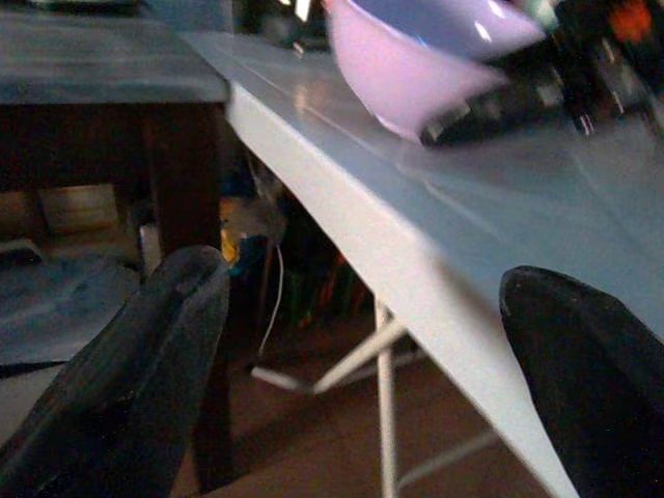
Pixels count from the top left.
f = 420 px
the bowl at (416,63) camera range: 0.197 m
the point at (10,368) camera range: 0.645 m
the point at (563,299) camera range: 0.080 m
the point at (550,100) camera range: 0.199 m
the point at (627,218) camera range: 0.207 m
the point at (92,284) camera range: 0.794 m
